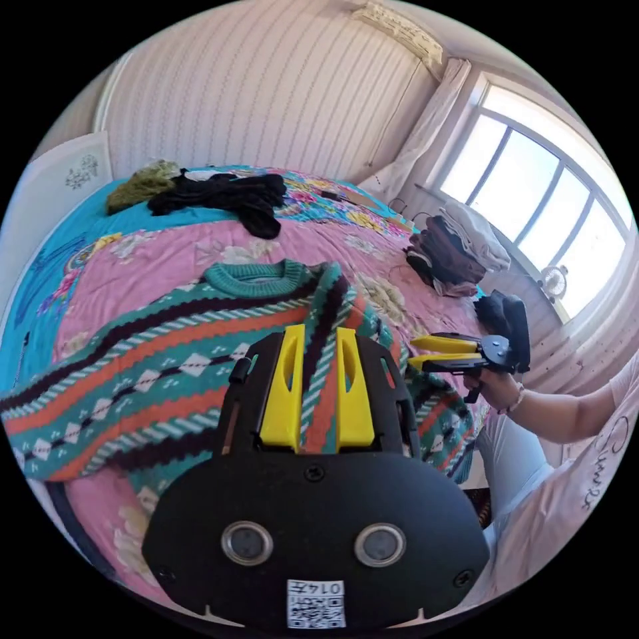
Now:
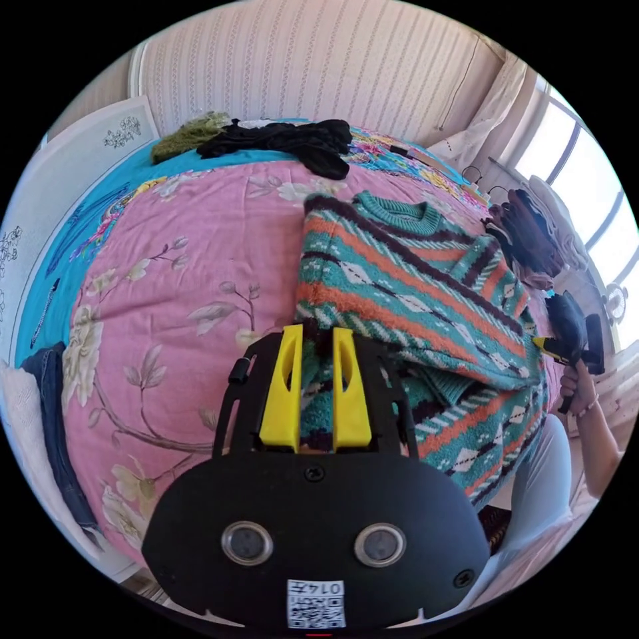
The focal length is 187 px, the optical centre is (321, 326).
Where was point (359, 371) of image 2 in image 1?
moved
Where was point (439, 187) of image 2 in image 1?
[364, 226]
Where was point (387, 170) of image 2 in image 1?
[316, 218]
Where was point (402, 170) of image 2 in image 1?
[330, 216]
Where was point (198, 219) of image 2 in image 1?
[156, 287]
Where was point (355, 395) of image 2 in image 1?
moved
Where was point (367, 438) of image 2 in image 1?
on the gripper
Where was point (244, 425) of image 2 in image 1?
on the gripper
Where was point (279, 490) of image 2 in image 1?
on the gripper
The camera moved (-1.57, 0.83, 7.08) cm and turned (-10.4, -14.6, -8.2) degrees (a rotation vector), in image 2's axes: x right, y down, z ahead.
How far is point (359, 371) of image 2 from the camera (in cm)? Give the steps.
Same point in image 1: it moved, so can't triangulate
Depth ≈ 8.7 cm
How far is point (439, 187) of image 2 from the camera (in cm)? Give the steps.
Same point in image 1: (364, 226)
Lens distortion: too large to triangulate
Depth ≈ 49.3 cm
